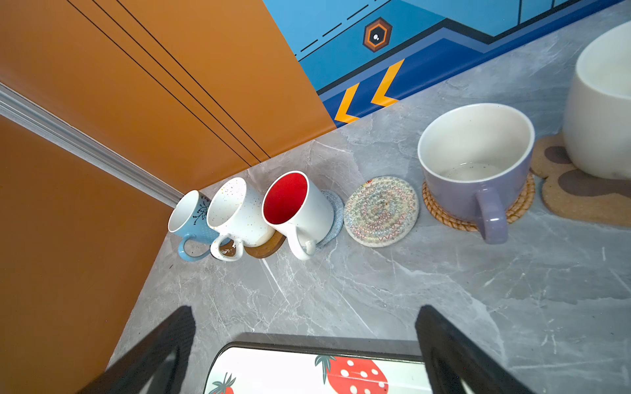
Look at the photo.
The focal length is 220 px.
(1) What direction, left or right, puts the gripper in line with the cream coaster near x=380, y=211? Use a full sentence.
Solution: To line up with the cream coaster near x=380, y=211, the gripper must shift right.
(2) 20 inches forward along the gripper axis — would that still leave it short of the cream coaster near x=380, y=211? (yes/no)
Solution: No.
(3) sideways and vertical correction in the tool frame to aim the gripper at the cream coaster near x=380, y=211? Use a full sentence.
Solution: The alignment correction needed for the cream coaster near x=380, y=211 in the tool frame is 4.2 inches right and 3.1 inches down.
